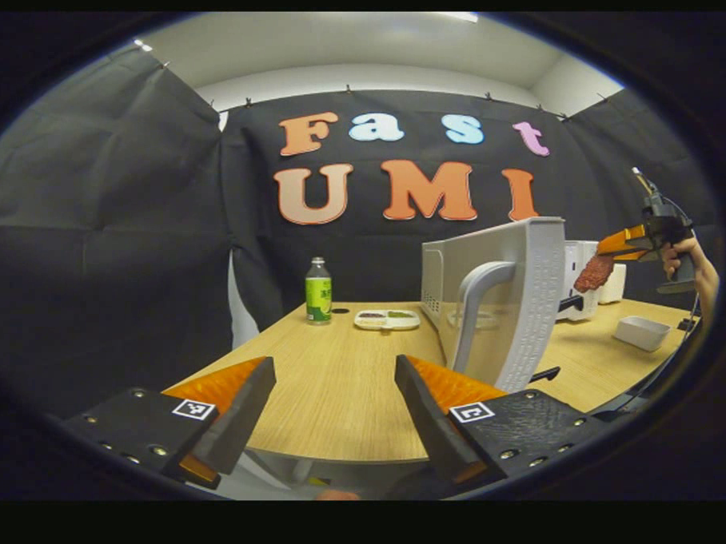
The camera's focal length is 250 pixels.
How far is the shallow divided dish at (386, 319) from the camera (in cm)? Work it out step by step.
True size ~ 16.6 cm
Opposite edges: (354, 320), (420, 320)
Size in pixels = 420 - 354 = 66 px
Depth = focal length * true size / size in pixels = 250 * 16.6 / 66 = 62.9 cm
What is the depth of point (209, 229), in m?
0.976
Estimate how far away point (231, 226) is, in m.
1.067
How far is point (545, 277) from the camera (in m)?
0.145
